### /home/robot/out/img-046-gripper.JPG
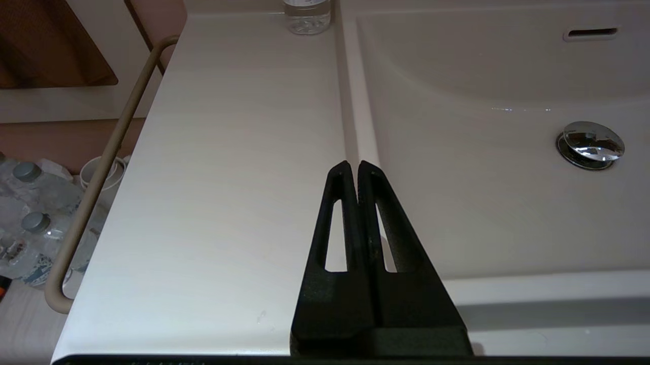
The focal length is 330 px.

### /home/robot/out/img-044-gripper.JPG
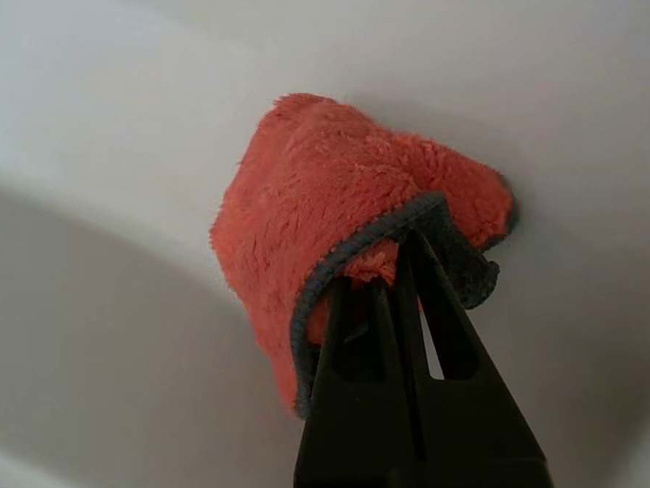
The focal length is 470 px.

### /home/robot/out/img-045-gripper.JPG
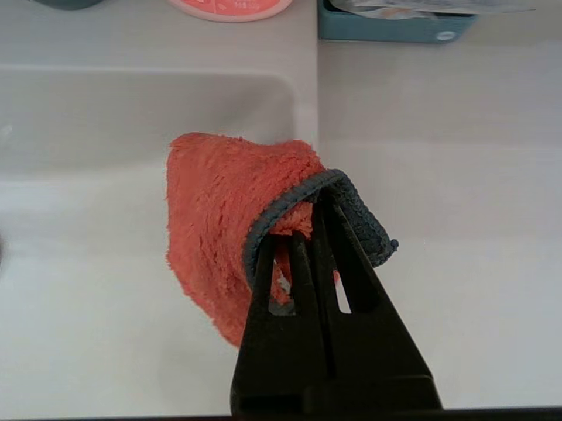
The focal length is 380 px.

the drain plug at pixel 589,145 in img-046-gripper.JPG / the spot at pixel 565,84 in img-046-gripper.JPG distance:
0.093m
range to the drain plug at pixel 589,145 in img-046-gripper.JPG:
0.408m
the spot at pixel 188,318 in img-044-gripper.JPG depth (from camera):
0.227m
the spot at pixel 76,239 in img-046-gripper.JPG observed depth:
0.316m
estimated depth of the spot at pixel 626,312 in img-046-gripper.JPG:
0.220m
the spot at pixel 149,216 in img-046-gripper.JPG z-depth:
0.314m
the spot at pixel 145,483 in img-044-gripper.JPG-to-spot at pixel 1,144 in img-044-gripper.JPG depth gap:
0.116m
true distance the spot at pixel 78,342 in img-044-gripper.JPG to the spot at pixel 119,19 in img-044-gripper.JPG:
0.159m
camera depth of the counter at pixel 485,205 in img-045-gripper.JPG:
0.281m
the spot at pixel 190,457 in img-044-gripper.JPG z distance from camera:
0.171m
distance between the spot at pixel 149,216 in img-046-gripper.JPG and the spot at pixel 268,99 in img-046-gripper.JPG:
0.193m
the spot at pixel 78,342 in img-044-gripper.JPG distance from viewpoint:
0.201m
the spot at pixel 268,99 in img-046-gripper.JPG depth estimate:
0.412m
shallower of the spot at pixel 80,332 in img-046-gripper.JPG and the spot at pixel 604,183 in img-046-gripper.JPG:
the spot at pixel 80,332 in img-046-gripper.JPG
